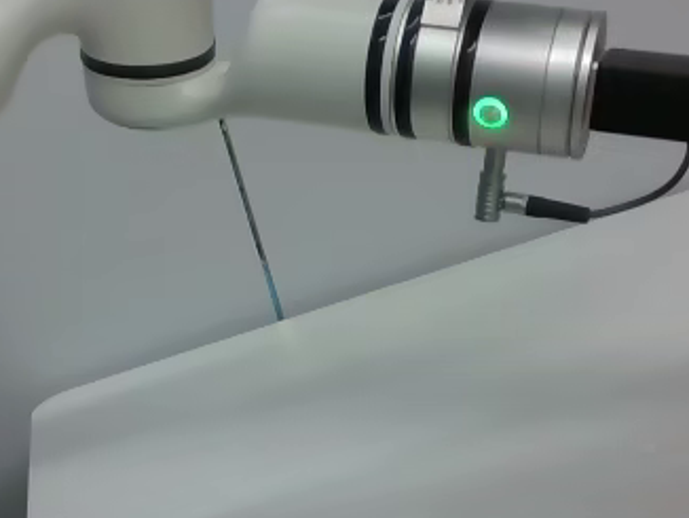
1. For this image, determine the depth of the white table at (476, 497).
A: 6.23 meters
B: 0.63 meters
C: 1.35 meters
D: 2.90 meters
B: 0.63 meters
2. Need to know the nearer one: point (20, 193) or point (554, 434).
A: point (554, 434)
B: point (20, 193)
A: point (554, 434)
3. Which is further off, point (72, 72) or point (482, 134)?
A: point (72, 72)
B: point (482, 134)
A: point (72, 72)
4. Where along the depth axis is point (77, 309), counting from the camera?
A: 0.43 meters
B: 0.10 meters
C: 0.20 meters
D: 0.91 meters
D: 0.91 meters
5. Determine the distance from point (214, 371) to the white table at (476, 497).
A: 0.16 meters
B: 0.30 meters
C: 0.05 meters
D: 0.09 meters
B: 0.30 meters
6. How much distance separates the camera from point (681, 32)?
A: 0.97 meters
B: 1.59 meters
C: 2.60 meters
D: 0.59 meters
A: 0.97 meters
7. Could you estimate how far point (214, 371) is from the camera?
A: 3.94 meters
B: 1.45 meters
C: 2.39 meters
D: 0.88 meters
D: 0.88 meters
